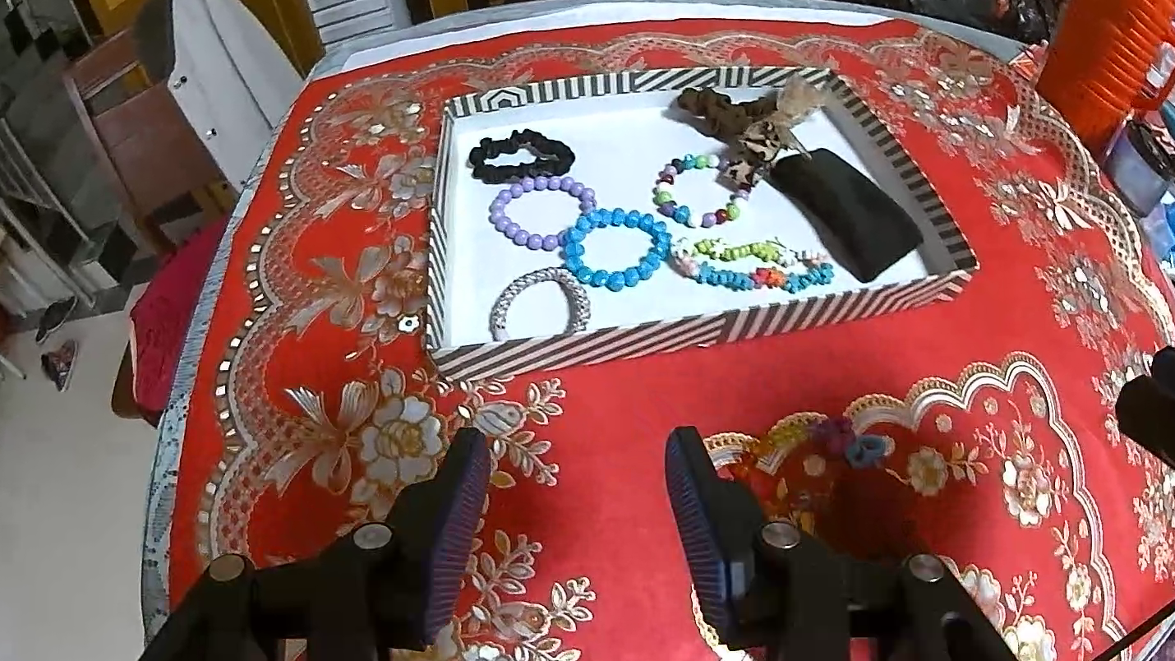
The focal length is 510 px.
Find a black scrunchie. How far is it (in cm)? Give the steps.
Location: (553, 160)
Opposite edges: (469, 162), (569, 148)
Apparent span = sqrt((569 - 469)^2 + (162 - 148)^2) = 101 px
True span: about 7.3 cm
Distance from the camera = focal length * true span / apparent span = 510 * 7.3 / 101 = 36.9 cm
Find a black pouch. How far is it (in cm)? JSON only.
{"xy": [854, 216], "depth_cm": 28.4}
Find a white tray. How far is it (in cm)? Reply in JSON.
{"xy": [621, 123], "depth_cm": 38.1}
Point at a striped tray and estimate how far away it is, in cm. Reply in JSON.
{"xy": [462, 357], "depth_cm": 24.3}
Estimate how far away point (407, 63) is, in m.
0.484
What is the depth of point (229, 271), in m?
0.328
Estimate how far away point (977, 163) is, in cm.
35.4
